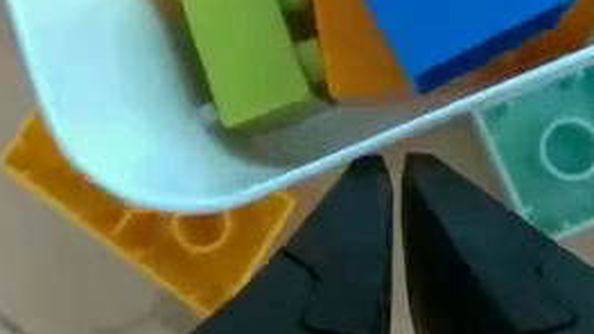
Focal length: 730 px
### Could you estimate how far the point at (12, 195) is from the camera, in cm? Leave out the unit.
19.8

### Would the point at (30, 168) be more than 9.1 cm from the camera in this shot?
Yes

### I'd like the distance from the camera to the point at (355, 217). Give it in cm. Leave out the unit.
8.4

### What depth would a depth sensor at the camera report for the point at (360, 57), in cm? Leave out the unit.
13.5

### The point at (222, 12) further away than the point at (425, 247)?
Yes

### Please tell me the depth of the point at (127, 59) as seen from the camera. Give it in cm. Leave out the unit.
13.2

